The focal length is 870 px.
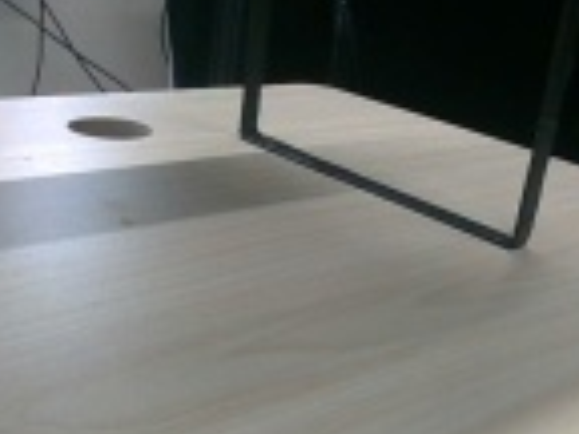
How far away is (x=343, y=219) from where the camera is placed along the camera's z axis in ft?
1.36

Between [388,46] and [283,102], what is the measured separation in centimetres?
90.2

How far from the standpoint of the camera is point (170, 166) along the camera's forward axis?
461 millimetres

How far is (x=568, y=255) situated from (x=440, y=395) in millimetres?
173

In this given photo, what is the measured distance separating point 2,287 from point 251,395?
10.2 cm

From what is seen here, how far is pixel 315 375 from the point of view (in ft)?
0.87

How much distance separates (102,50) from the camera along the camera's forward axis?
1938 mm

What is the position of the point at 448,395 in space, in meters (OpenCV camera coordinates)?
(0.049, 0.055, 0.264)

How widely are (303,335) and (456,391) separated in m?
0.05

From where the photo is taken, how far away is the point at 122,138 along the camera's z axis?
0.50 metres

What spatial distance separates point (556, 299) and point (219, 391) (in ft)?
0.55

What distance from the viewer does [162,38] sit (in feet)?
6.64

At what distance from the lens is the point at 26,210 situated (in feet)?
1.22

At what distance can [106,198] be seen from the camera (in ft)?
1.31

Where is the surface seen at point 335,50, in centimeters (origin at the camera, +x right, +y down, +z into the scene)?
(8.7, -30.5, 160.9)

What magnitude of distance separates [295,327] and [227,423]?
0.07 metres

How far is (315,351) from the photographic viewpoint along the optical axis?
28.1 cm

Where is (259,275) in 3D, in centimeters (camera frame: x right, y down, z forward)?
(-1.1, 2.3, 33.7)

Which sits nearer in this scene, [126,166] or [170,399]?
[170,399]
